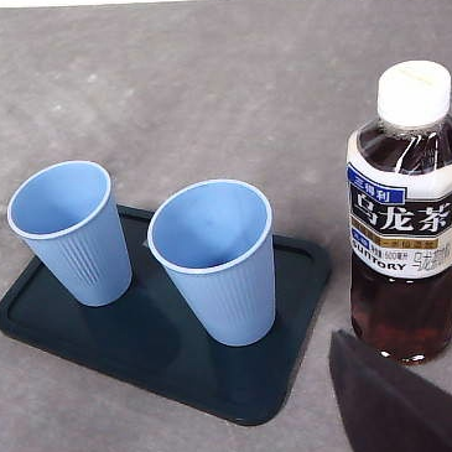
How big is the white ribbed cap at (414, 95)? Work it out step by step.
Physical size ≈ 3.3 cm
Edge pixels: (414, 61), (414, 128)
Size in pixels = 128 - 61 = 67 px
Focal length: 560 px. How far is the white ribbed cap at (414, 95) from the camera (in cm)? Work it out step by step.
Distance = focal length × physical size / size in pixels = 560 × 3.3 / 67 = 27.6 cm
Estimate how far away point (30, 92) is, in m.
0.771
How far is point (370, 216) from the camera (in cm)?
29.0
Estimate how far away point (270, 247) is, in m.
0.360
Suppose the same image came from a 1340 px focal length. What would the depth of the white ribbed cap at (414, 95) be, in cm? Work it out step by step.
Distance = focal length × physical size / size in pixels = 1340 × 3.3 / 67 = 66.0 cm
